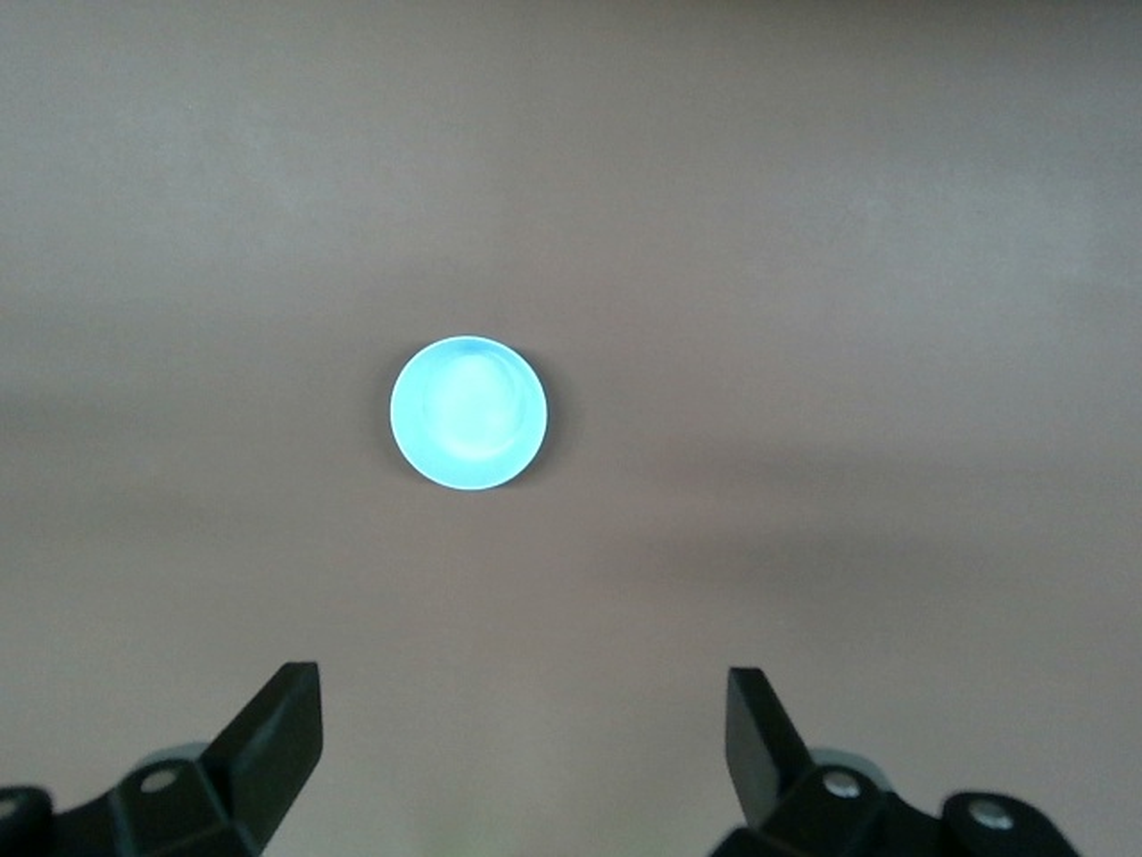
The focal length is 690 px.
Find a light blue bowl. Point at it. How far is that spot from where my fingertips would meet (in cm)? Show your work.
Where the fingertips would meet: pixel (530, 682), depth: about 16.4 cm
Light blue bowl: pixel (470, 402), depth: about 57.2 cm
Forward = object depth - fingertip depth = 57.2 - 16.4 = 40.8 cm
Right of the fingertips: about -7.6 cm
Down from the fingertips: about -8.3 cm
Straight-line distance = sqrt(forward^2 + right^2 + down^2) = sqrt(40.8^2 + (-7.6)^2 + (-8.3)^2) = 42.3 cm
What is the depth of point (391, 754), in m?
0.63
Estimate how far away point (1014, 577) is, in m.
0.61
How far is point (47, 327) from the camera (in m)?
0.55
